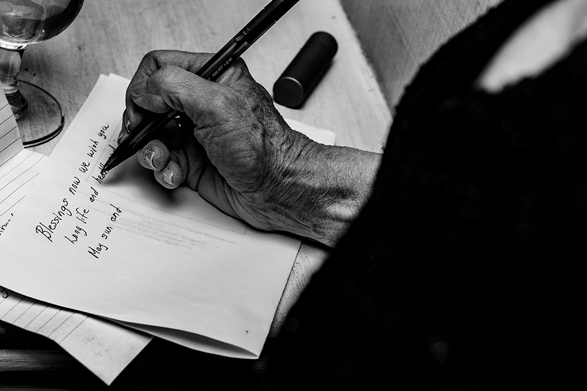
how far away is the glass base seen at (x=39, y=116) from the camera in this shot Estimated at 0.571 m.
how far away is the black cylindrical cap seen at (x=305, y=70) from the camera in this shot Estimated at 0.641 m.
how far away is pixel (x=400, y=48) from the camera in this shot Estimated at 0.653 m.
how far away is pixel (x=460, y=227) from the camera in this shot Estimated at 0.364 m.
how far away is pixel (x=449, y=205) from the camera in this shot Estimated at 0.368 m.
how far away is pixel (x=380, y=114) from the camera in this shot Estimated at 0.652 m.
